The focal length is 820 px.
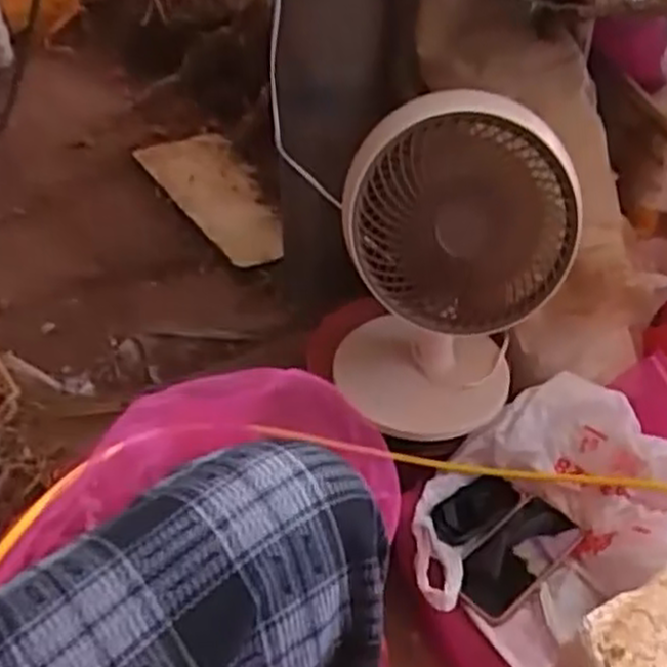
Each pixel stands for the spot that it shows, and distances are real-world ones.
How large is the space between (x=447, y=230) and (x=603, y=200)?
0.887 ft

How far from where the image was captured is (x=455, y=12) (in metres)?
1.021

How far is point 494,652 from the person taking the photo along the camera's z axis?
0.799 m

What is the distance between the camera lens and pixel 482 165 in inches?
31.01

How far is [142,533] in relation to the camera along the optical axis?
434mm

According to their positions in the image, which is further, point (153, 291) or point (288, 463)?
point (153, 291)

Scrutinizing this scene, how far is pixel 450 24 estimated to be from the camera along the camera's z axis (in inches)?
41.00

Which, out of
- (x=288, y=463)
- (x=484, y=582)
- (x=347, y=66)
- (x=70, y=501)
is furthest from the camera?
(x=484, y=582)

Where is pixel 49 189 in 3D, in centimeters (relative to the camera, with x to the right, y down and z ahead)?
(-52.9, -27.2, 166.0)

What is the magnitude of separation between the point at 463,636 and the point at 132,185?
3.677 feet

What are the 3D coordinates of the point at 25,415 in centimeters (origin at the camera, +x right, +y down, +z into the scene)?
(-38.4, 10.6, 109.8)

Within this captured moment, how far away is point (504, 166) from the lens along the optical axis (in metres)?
0.785

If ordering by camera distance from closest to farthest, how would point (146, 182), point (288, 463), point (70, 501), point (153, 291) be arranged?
point (288, 463)
point (70, 501)
point (153, 291)
point (146, 182)

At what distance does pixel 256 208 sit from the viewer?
5.238ft

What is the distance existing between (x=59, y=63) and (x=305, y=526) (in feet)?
5.621

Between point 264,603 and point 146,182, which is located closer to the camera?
point 264,603

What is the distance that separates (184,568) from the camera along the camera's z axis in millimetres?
418

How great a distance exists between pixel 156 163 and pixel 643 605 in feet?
4.469

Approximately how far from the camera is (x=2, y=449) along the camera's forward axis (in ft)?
3.281

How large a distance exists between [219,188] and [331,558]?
50.32 inches

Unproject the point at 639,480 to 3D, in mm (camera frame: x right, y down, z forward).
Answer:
(352, 168, 897)

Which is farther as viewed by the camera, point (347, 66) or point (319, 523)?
point (347, 66)

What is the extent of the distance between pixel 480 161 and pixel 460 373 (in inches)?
11.33
